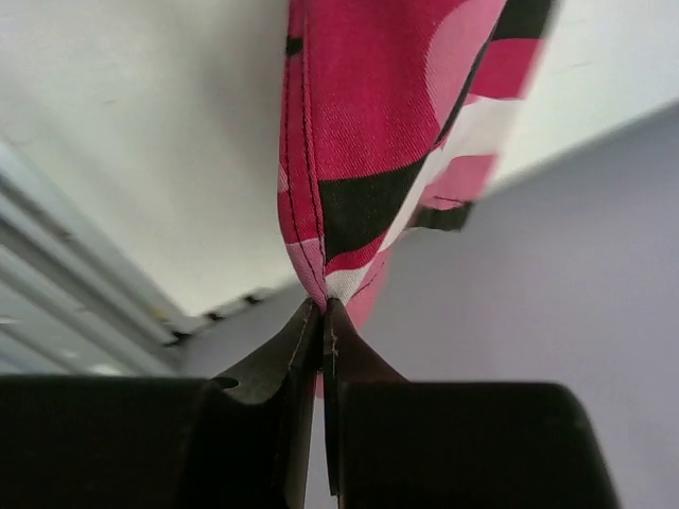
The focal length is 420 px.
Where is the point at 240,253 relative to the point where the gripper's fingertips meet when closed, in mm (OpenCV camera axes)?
(-53, -21, 97)

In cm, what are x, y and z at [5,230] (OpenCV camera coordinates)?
(-16.2, -1.5, 20.0)

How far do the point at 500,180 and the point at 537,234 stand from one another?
0.157 feet

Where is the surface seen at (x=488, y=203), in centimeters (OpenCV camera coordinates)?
(10.7, -4.2, 29.9)

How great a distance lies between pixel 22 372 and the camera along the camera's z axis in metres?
0.26

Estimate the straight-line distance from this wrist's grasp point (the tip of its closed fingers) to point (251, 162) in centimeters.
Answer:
9.7

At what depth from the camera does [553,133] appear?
248 mm

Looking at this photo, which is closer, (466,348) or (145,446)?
(145,446)

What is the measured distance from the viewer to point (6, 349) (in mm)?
247

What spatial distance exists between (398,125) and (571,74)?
16.7cm

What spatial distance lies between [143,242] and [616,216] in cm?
29.0

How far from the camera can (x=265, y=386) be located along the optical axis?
0.241 feet

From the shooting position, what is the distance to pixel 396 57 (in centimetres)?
11.3

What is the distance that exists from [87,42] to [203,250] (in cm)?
11.3

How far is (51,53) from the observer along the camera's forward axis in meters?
0.16

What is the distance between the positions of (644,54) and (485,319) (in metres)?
0.17

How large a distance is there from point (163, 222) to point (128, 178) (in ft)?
0.10

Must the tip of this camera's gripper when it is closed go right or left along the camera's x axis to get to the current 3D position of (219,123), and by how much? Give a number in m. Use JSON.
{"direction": "left", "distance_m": 0.050}

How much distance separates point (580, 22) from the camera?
0.21 metres

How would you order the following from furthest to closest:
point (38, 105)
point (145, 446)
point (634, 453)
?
point (634, 453) → point (38, 105) → point (145, 446)

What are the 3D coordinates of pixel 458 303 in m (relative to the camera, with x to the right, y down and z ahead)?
(0.077, 0.028, 0.269)

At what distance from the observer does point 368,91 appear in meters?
0.11

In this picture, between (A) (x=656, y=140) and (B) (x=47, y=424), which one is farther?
(A) (x=656, y=140)

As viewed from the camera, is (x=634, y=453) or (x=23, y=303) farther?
(x=23, y=303)

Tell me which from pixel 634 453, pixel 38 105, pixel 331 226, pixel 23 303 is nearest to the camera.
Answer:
pixel 331 226

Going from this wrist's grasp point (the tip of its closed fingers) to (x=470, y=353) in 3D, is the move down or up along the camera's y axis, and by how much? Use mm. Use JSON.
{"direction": "down", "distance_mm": 39}

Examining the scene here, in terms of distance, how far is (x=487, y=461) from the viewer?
0.101ft
